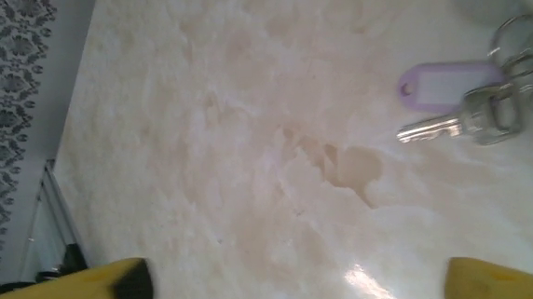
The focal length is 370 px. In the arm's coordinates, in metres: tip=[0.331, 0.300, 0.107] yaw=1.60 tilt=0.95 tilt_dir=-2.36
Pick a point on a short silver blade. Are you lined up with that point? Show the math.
Short silver blade: pixel (427, 131)
Where the gripper would land, going straight down: (446, 246)
Error right in the picture ≈ -0.005 m
Error up in the picture ≈ 0.052 m
Picture right, in the arm's axes = (cos(yaw), sin(yaw)) = (cos(1.60), sin(1.60)) = (-0.029, 1.000)
Picture up, in the arm's axes = (-sin(yaw), cos(yaw)) = (-1.000, -0.029)
Move = error right × picture right + error up × picture up = -0.005 × (-0.029, 1.000) + 0.052 × (-1.000, -0.029) = (-0.052, -0.007) m
Goal = tip + move = (0.331, 0.300) + (-0.052, -0.007) = (0.279, 0.293) m
Distance to move = √((-0.052)² + (-0.007)²) = 0.052 m
Lined up (within 0.02 m)? 0.052 ≥ 0.02, so no
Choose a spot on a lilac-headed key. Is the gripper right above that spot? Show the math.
Lilac-headed key: pixel (436, 88)
Where the gripper would land, going straight down: (446, 246)
Error right in the picture ≈ 0.001 m
Error up in the picture ≈ 0.072 m
Picture right, in the arm's axes = (cos(yaw), sin(yaw)) = (cos(1.60), sin(1.60)) = (-0.029, 1.000)
Picture up, in the arm's axes = (-sin(yaw), cos(yaw)) = (-1.000, -0.029)
Move = error right × picture right + error up × picture up = 0.001 × (-0.029, 1.000) + 0.072 × (-1.000, -0.029) = (-0.072, -0.001) m
Goal = tip + move = (0.331, 0.300) + (-0.072, -0.001) = (0.259, 0.299) m
Distance to move = √((-0.072)² + (-0.001)²) = 0.072 m
Lined up (within 0.02 m)? 0.072 ≥ 0.02, so no
